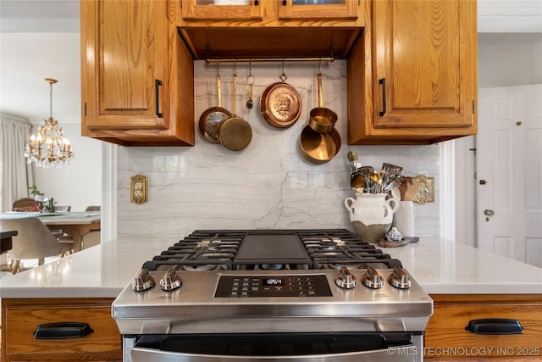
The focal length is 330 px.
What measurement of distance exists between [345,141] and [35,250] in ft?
11.8

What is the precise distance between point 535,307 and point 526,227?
2.31 metres

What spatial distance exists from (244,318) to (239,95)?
116cm

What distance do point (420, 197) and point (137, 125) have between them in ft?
4.48

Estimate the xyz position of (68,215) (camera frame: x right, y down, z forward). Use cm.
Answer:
(-280, 48, 454)

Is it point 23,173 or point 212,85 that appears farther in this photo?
point 23,173

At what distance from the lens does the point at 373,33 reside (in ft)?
4.35

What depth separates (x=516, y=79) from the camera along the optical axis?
3018 mm

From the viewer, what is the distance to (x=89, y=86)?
1310mm

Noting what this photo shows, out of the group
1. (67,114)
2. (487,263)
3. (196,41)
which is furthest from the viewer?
(67,114)

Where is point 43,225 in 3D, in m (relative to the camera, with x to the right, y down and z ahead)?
(-2.48, 0.49, 3.58)

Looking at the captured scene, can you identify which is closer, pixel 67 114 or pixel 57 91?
pixel 57 91

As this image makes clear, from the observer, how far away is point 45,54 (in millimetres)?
3408

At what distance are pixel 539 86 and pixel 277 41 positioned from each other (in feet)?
8.28

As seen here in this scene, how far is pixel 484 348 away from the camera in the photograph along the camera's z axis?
948 mm

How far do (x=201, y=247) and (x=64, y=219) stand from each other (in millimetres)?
3696

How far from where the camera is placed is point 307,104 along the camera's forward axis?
1.65 m

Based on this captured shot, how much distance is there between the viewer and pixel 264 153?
1653 millimetres

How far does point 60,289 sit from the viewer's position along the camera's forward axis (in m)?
0.92

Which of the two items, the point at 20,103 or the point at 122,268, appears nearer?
the point at 122,268

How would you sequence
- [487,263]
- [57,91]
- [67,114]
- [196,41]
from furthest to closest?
1. [67,114]
2. [57,91]
3. [196,41]
4. [487,263]

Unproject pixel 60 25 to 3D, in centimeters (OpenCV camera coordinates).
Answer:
(-118, -87, 185)

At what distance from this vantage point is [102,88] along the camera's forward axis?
1312 mm
